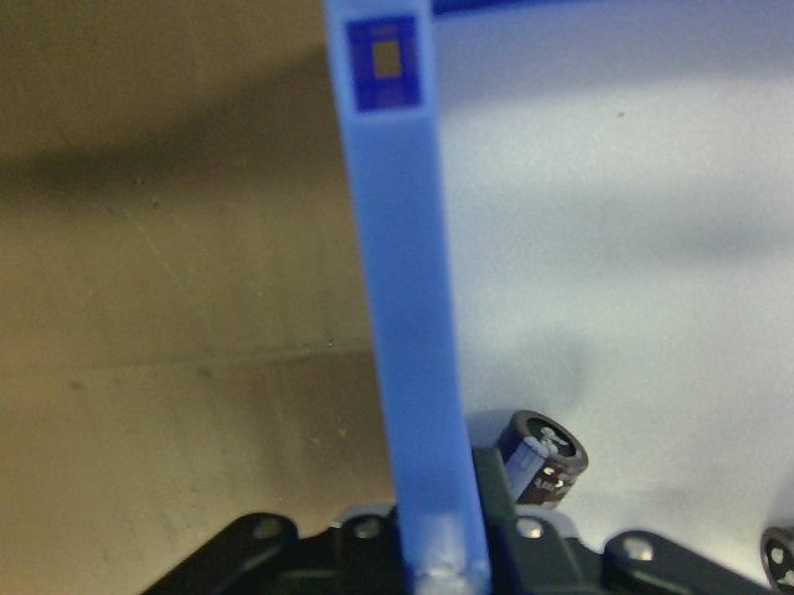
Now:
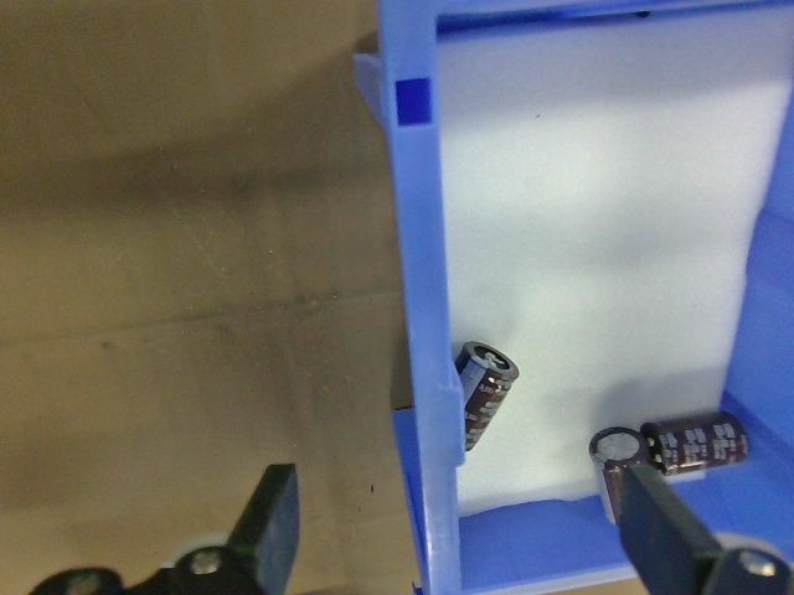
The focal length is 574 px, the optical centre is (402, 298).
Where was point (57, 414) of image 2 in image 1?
[22, 455]
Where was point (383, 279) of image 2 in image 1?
hidden
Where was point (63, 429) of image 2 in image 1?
[28, 471]
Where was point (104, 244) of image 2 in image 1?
[73, 277]
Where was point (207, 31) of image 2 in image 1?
[191, 44]
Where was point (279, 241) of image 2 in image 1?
[269, 281]
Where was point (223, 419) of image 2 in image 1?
[203, 469]
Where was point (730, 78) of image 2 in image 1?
out of view
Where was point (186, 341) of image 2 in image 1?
[163, 385]
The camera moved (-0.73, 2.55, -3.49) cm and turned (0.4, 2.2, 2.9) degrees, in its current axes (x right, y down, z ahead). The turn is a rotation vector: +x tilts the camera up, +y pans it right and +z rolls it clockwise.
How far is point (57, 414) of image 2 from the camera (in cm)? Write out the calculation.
Same point in image 1: (22, 455)
Lens distortion: small
Without the rotation = (22, 455) rotated by (-0.4, -2.2, -2.9) degrees = (-2, 484)
Disparity in y = 484 − 414 = 70 px
Pixels from centre = 484 − 298 = 186 px
Depth = (focal length × move down − pixels from centre × move ahead) / disparity = (574 × 2.55 − 186 × (-3.49)) / 70 = (1463.7 − (-649.14)) / 70 = 2112.84 / 70 = 30.2 cm
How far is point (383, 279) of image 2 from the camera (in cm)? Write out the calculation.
Same point in image 1: hidden, so can't triangulate
Depth ≈ 29.4 cm
